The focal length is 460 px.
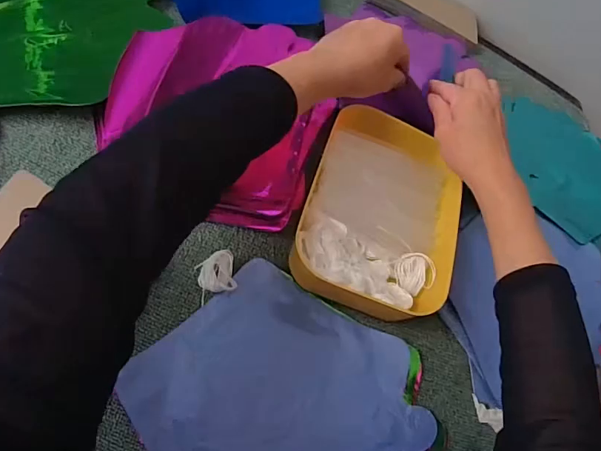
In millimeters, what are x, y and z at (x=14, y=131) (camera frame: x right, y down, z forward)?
(-281, -92, 376)

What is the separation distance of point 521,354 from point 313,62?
27.3 centimetres

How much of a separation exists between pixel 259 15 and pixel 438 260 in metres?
0.39

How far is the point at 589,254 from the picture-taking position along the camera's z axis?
1.559ft

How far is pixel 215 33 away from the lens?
0.46m

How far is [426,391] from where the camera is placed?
0.39 metres

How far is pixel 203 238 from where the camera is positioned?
392 millimetres

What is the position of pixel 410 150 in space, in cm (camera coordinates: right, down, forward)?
(10.7, -7.4, 43.4)

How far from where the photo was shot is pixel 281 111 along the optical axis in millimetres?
314

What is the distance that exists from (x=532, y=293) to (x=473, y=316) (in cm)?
11.9

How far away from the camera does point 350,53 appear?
1.151 feet

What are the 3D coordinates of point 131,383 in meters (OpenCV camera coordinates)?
(-0.132, 0.121, 0.320)

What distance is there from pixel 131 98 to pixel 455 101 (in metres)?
0.30

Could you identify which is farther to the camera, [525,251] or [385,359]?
[385,359]

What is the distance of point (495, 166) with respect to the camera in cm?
35.5

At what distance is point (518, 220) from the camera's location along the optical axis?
0.34 metres

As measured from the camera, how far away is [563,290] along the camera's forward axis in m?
0.31

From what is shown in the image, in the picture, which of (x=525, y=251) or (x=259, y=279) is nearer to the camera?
(x=525, y=251)

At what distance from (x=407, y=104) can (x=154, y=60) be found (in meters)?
0.28

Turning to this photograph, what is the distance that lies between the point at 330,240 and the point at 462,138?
0.475ft
